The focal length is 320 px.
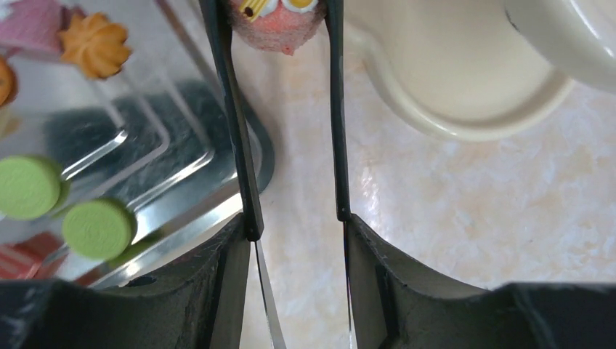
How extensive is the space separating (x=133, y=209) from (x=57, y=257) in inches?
2.69

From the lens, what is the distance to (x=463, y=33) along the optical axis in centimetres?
22.5

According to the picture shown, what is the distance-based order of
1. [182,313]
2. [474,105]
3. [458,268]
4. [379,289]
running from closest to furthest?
[182,313], [379,289], [474,105], [458,268]

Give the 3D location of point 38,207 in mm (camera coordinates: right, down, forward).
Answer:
(-190, 22, 218)

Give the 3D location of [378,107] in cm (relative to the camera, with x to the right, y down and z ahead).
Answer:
(5.2, -5.1, 23.3)

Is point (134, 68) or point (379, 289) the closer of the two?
point (379, 289)

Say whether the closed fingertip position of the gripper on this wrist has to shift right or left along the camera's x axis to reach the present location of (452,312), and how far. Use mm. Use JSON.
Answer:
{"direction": "right", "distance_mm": 25}

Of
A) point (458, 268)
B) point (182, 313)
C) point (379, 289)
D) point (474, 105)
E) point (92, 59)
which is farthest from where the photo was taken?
point (458, 268)

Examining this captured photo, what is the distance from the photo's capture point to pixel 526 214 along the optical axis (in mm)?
250

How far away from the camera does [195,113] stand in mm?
224

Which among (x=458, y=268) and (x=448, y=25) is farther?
(x=458, y=268)

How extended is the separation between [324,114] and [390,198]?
0.268ft

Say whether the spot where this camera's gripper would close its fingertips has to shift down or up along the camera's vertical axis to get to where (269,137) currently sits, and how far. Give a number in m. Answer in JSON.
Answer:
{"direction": "up", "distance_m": 0.049}

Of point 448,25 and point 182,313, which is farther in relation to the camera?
point 448,25

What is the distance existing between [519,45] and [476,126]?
0.224 ft

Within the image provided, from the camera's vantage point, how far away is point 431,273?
8.3 centimetres

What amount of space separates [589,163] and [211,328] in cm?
30.6

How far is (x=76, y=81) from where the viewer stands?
0.217 m

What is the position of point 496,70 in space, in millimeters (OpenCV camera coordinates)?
(139, -78, 230)

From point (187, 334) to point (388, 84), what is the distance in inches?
7.86

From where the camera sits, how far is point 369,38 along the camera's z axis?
0.212 meters

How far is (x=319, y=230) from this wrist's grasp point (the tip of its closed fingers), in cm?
9.5

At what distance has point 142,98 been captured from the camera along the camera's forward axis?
0.221m

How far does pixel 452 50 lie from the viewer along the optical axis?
8.90 inches

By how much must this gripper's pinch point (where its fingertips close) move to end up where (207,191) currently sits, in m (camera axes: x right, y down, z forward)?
(-0.070, -0.009, 0.082)

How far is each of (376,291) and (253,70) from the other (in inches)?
7.26

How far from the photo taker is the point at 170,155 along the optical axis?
227mm
